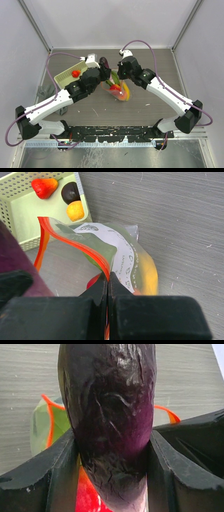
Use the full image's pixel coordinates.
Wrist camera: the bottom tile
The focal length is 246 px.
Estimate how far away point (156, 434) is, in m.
0.14
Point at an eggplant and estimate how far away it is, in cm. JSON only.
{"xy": [107, 376], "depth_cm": 9.3}
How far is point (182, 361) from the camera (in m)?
0.67
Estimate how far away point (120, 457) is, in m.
0.11
